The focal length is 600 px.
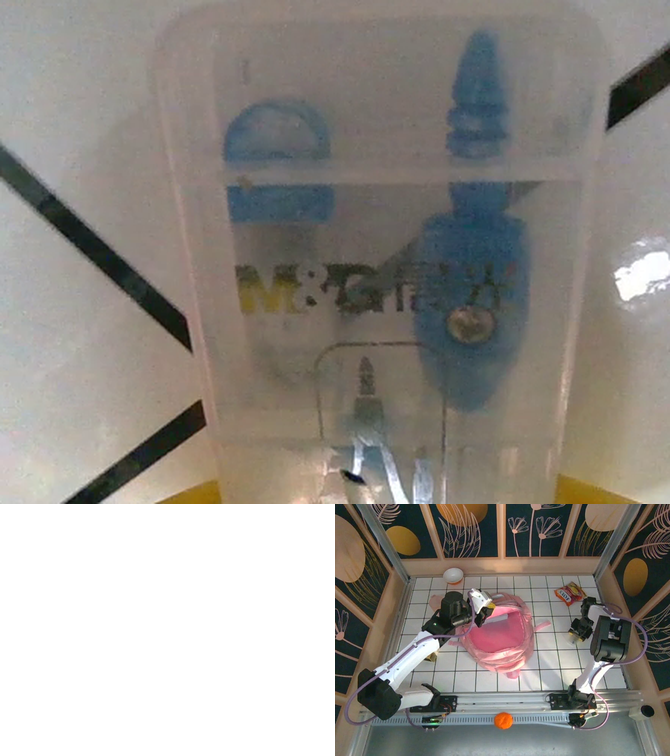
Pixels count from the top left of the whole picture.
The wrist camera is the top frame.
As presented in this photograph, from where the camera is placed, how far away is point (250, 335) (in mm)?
68

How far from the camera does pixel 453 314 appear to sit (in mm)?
64

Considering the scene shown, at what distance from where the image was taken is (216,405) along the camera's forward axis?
7.1 centimetres

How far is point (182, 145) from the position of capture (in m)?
0.063

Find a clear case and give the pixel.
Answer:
[381,302]

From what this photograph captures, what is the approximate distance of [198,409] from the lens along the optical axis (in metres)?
0.089

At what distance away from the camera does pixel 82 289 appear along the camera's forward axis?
0.271 ft

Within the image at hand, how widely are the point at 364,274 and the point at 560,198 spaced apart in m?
0.022

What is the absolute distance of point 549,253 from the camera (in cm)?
6.2

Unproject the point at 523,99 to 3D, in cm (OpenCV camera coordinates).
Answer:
(1.8, -1.5, 5.8)

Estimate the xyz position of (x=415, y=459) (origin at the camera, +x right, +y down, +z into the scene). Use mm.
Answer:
(10, 25, 70)

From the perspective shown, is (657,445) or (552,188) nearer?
(552,188)

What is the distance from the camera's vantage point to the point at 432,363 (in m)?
0.066

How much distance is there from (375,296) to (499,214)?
16 mm

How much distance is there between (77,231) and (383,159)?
43 mm

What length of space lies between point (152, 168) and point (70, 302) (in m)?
0.024

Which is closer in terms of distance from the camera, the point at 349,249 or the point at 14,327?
the point at 349,249
